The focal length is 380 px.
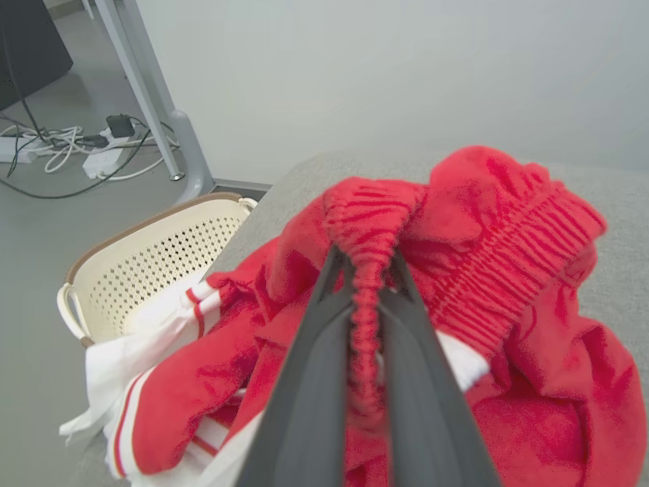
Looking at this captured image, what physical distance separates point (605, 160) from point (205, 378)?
643 mm

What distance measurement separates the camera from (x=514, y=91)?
0.535m

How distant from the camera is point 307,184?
0.427 meters

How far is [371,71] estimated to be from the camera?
604 millimetres

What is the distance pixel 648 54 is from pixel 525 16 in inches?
6.79

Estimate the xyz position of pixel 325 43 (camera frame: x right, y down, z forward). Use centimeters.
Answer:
(0.1, -32.3, 60.0)

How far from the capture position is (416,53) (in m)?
0.555

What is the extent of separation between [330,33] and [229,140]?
352 millimetres

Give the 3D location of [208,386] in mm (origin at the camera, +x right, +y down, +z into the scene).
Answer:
(-60, 74, 211)

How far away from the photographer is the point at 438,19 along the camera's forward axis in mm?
509

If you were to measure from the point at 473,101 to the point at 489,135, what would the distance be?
0.065m

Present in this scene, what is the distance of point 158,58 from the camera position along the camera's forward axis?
2.462 ft

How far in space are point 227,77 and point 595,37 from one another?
0.609 meters

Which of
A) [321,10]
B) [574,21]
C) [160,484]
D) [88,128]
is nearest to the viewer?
[160,484]

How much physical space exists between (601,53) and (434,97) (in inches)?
9.47

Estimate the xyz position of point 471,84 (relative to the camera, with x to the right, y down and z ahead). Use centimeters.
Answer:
(22.7, -24.7, 55.4)

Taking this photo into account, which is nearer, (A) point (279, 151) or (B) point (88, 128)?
(A) point (279, 151)

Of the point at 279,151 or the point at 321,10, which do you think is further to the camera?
the point at 279,151

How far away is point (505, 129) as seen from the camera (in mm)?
580

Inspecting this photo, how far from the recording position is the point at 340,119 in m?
0.694

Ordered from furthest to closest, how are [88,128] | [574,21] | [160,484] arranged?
[88,128] → [574,21] → [160,484]

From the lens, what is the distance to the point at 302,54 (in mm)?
631

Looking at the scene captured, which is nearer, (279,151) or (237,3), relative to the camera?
(237,3)
